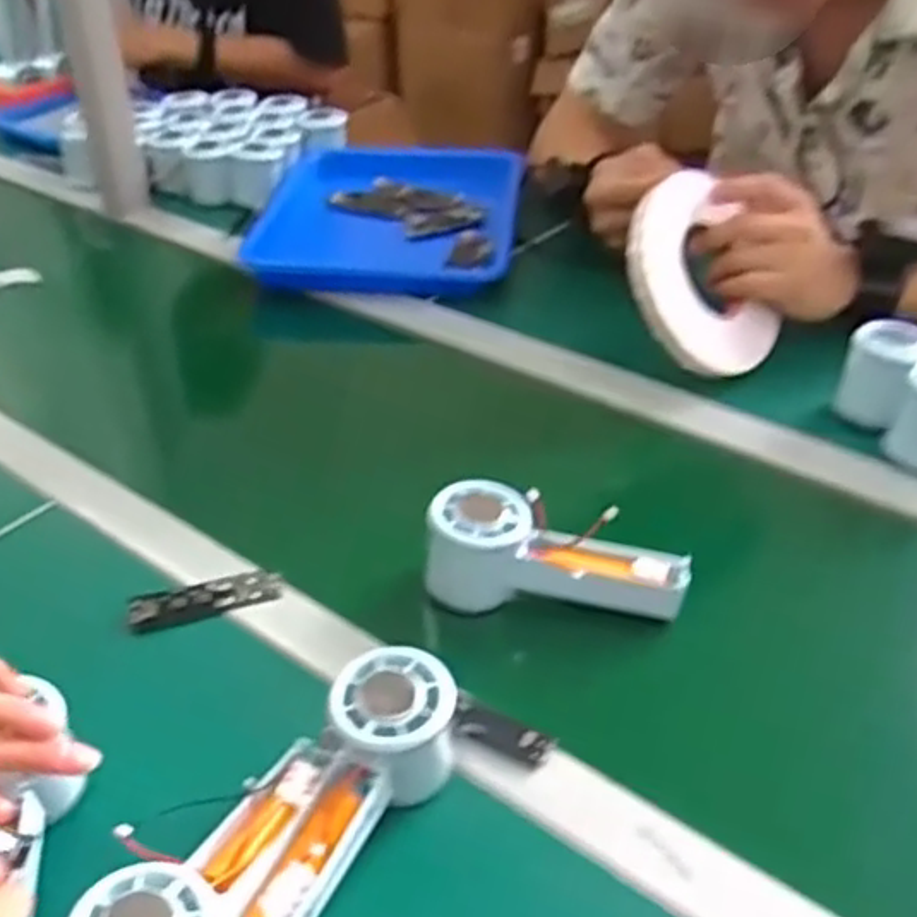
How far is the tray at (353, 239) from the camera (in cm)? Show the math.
Edge pixels: (243, 237), (513, 245)
Actual size ≈ 28.8 cm
Size in the image = √((513 − 243)² + (245 − 237)²) = 270 px
Focal length ≈ 980 px
Depth = focal length × actual size ÷ size in the image = 980 × 28.8 ÷ 270 = 104.5 cm
